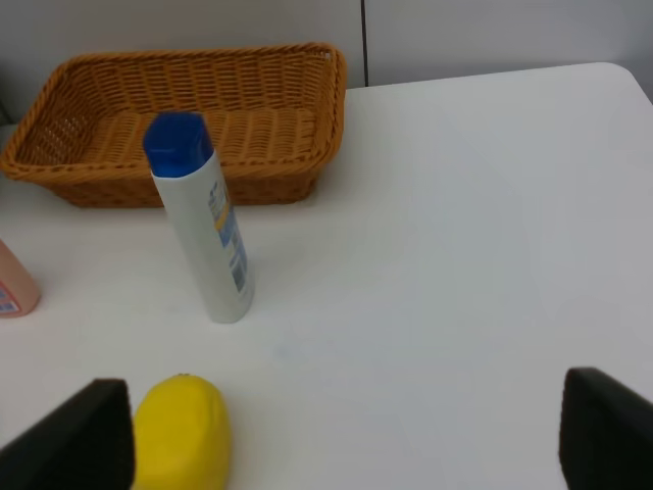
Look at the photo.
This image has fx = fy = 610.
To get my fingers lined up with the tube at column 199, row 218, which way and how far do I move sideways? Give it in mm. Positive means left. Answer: 83
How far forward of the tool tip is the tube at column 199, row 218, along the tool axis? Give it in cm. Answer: 26.8
